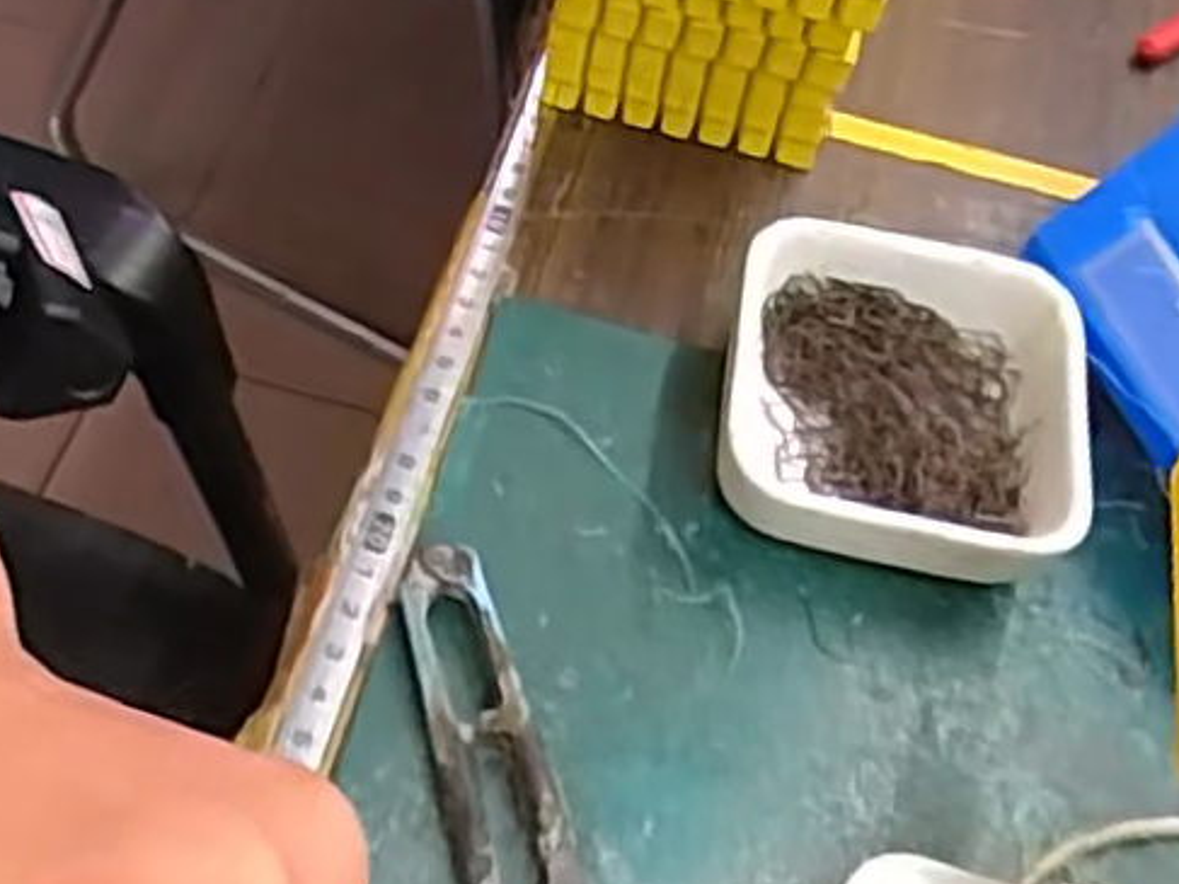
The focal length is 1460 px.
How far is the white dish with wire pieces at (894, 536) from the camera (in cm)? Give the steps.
Endpoints: (718, 404), (1088, 404)
True size ≈ 8.8 cm
Size in pixels = 1088 - 718 = 370 px
Depth = focal length * true size / size in pixels = 1460 * 8.8 / 370 = 34.7 cm
